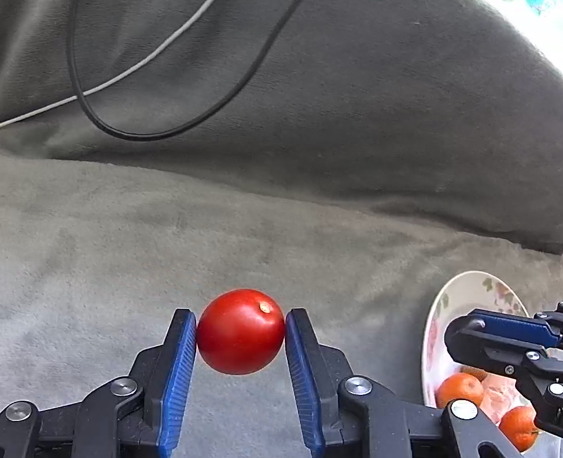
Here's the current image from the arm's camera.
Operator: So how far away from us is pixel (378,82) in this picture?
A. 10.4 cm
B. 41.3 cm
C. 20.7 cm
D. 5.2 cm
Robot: C.
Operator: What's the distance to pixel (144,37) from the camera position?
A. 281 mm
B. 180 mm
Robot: B.
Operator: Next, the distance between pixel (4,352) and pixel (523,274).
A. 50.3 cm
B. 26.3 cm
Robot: A.
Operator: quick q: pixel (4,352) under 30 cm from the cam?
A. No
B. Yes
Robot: B.
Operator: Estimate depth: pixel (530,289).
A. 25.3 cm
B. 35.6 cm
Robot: B.
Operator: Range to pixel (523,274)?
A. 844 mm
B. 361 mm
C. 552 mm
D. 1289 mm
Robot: B.
